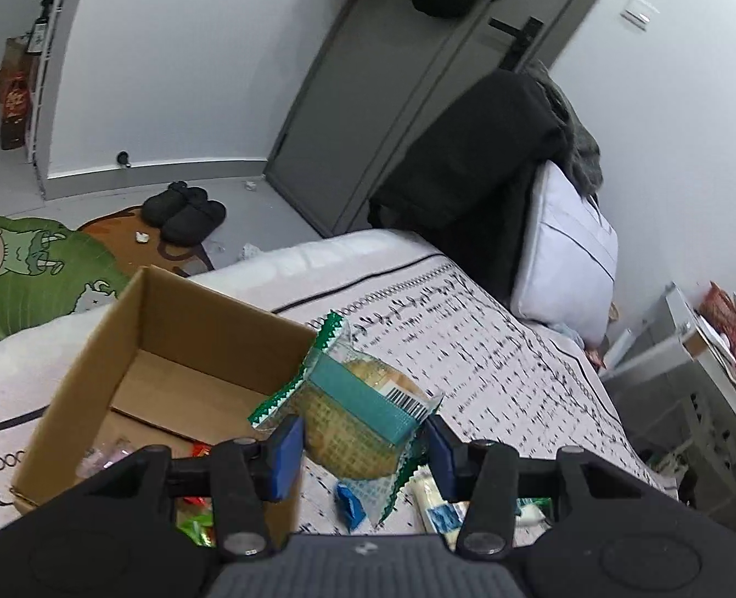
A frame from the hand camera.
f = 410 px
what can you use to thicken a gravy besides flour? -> cornstarch mixed with cold water
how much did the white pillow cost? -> can't tell from the photo
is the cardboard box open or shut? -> the cardboard box is open.
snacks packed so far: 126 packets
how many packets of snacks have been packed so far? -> 126 packets of snacks have been packed so far.
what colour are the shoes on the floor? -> the shoes on the floor are black.
Looking at this photo, is the surface at x=619, y=152 or the open cardboard box located at x=95, y=366 farther from where the picture was taken? -> The surface at x=619, y=152.
